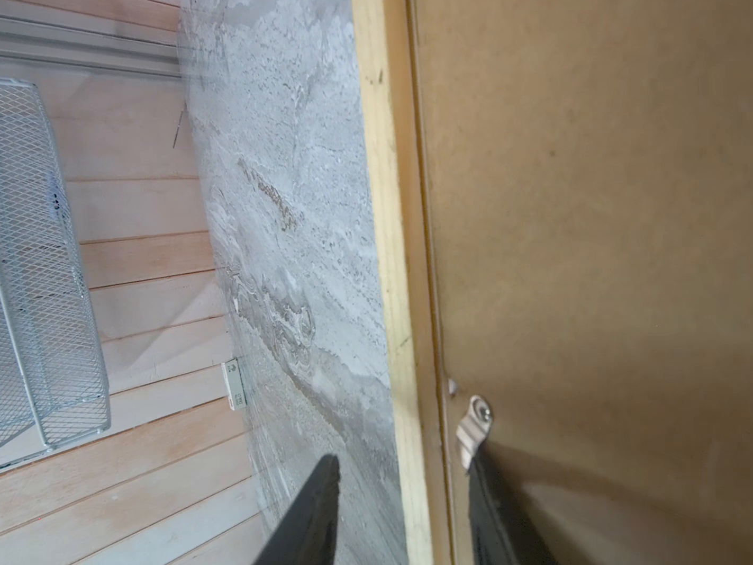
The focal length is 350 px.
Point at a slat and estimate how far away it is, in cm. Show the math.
Position in the image: (17, 558)
Edges: (77, 502), (98, 550)
Apparent size = sqrt((98 - 77)^2 + (550 - 502)^2) = 52 px
Physical size ≈ 7.0 cm
Distance from the camera = focal length * physical size / apparent size = 350 * 7.0 / 52 = 47.1 cm
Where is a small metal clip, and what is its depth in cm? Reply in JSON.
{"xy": [475, 423], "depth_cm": 10.0}
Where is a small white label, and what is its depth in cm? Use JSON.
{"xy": [232, 373], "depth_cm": 44.1}
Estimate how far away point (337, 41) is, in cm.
14.0
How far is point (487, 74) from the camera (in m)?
0.073
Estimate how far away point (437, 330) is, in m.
0.105
